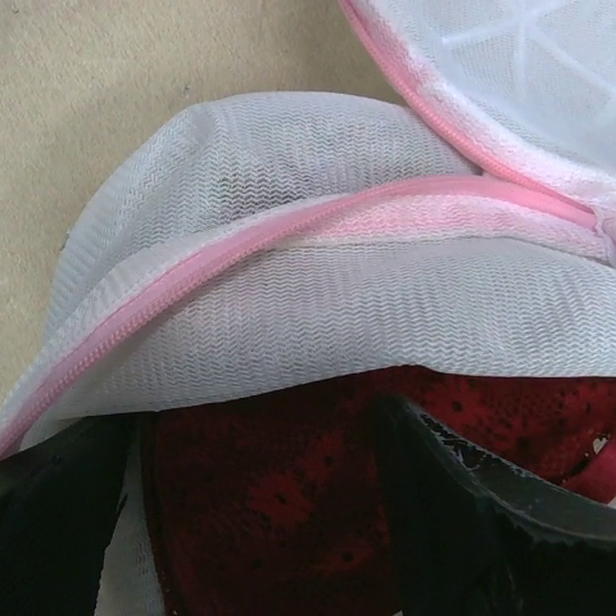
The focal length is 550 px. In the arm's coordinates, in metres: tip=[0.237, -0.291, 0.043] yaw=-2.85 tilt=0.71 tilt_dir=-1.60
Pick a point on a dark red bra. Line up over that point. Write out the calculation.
Dark red bra: at (276, 502)
Where the gripper would land: (260, 406)
Offset right in the image ≈ 0.000 m
Offset up in the image ≈ -0.018 m
Image right, in the arm's axes = (cos(yaw), sin(yaw)) = (cos(-2.85), sin(-2.85)) = (-0.958, -0.287)
Image up, in the arm's axes = (-sin(yaw), cos(yaw)) = (0.287, -0.958)
Move = offset right · image right + offset up · image up = 0.000 · (-0.958, -0.287) + (-0.018) · (0.287, -0.958) = (-0.005, 0.017) m
Target = tip + move = (0.237, -0.291) + (-0.005, 0.017) = (0.232, -0.274) m
Length of the move = √((-0.005)² + 0.017²) = 0.018 m
Already lined up (within 0.02 m)? 0.018 < 0.02, so yes
